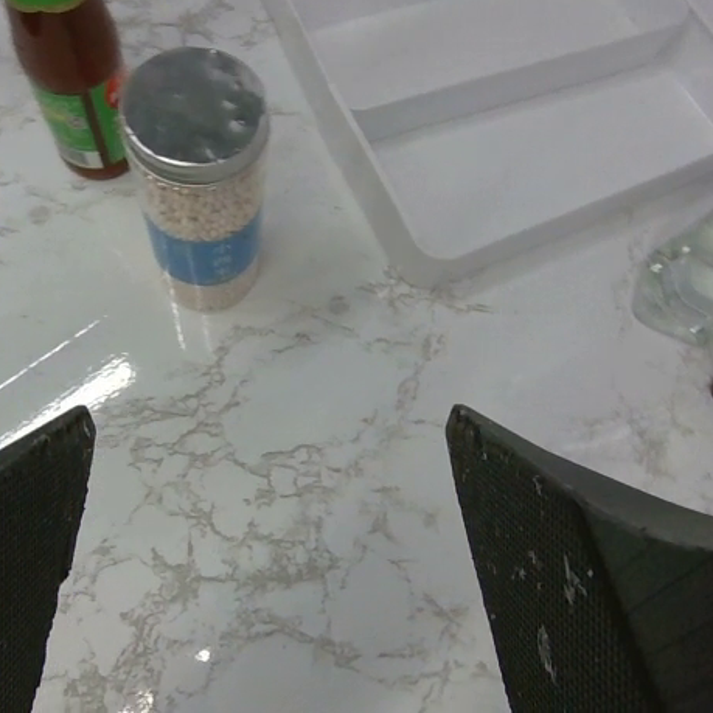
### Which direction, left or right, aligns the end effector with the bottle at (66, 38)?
left

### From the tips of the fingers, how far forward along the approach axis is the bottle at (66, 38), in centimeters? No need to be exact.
21 centimeters

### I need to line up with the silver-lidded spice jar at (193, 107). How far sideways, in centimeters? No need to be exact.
left by 3 centimeters

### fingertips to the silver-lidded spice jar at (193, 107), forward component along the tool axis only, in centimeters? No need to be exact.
14 centimeters

